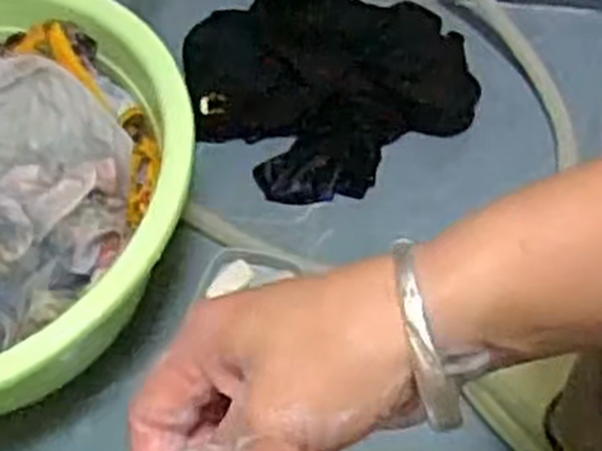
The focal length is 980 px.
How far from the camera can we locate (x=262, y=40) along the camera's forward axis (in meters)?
0.952

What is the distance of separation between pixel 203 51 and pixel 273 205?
0.177 m

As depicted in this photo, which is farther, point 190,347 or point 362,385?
point 190,347

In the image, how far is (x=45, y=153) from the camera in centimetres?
79.9

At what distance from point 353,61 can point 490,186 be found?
0.181m

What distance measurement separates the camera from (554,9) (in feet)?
3.331

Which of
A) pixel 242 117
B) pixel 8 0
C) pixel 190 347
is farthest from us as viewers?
pixel 242 117

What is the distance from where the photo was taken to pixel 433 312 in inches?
11.71

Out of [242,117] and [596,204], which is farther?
[242,117]

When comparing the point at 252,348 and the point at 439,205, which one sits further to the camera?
the point at 439,205

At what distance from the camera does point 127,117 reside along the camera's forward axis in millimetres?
804

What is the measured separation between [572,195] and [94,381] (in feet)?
1.890

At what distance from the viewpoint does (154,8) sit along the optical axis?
43.56 inches

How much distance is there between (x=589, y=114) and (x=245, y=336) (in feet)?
2.328

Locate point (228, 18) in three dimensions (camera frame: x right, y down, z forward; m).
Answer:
(-0.072, -0.206, 0.970)

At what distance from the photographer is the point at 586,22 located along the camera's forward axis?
1009 mm

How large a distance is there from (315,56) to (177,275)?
0.867 ft

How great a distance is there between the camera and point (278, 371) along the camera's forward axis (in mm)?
300

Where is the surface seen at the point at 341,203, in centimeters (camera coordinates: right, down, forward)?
(3.8, -2.1, 90.6)

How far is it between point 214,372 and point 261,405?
2.7 centimetres

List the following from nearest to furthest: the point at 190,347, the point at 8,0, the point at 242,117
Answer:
the point at 190,347, the point at 8,0, the point at 242,117

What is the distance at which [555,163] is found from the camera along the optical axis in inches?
35.40

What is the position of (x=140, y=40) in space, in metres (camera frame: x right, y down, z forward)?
(-0.136, -0.158, 0.830)
